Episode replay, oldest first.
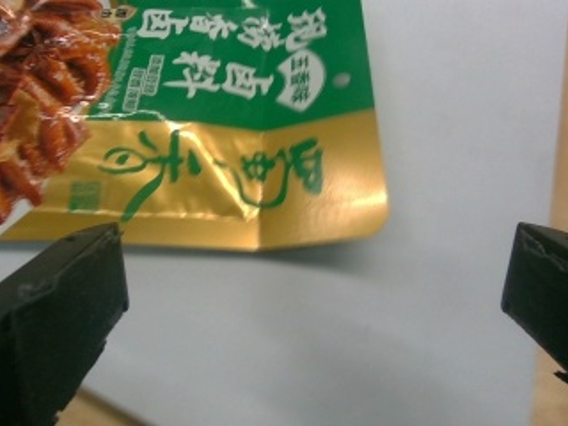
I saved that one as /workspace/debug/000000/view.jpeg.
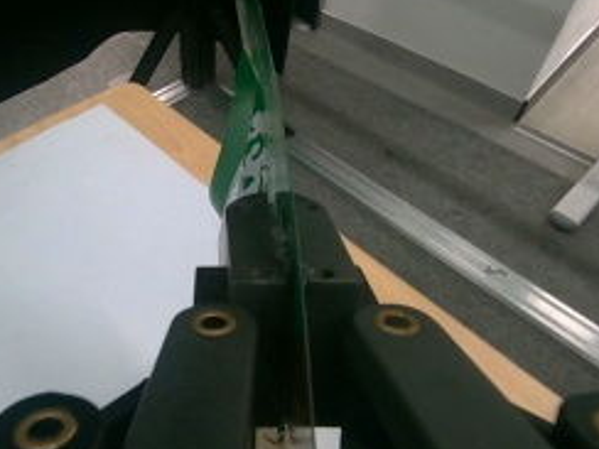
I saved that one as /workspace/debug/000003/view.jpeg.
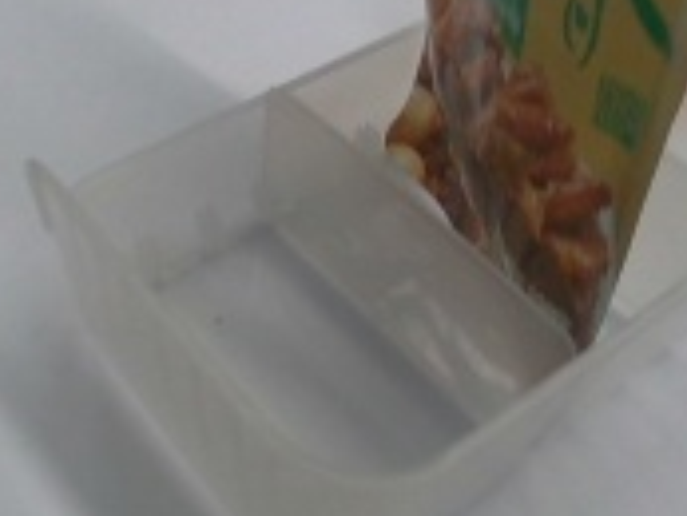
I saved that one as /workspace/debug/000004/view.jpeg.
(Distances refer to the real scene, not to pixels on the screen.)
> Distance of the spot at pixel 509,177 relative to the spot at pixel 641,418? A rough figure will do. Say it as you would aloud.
ten centimetres
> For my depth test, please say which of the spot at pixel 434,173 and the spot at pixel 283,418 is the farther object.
the spot at pixel 434,173
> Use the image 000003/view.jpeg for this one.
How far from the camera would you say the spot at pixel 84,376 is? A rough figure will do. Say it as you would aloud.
thirty-eight centimetres
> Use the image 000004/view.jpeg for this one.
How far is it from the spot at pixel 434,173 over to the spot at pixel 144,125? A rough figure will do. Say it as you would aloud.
twelve centimetres
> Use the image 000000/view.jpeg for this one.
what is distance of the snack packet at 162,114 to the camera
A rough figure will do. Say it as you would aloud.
eighteen centimetres
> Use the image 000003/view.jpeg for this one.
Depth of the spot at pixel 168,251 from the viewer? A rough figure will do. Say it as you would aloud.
forty-six centimetres
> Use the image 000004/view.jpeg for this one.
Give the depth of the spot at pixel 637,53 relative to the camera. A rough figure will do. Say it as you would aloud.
nineteen centimetres
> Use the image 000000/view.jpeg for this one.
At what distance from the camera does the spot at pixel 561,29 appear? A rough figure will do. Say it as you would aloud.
twenty-five centimetres
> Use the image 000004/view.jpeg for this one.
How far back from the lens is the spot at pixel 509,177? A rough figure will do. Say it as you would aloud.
twenty-four centimetres
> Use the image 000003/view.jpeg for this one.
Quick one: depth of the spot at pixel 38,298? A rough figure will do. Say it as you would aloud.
forty-one centimetres
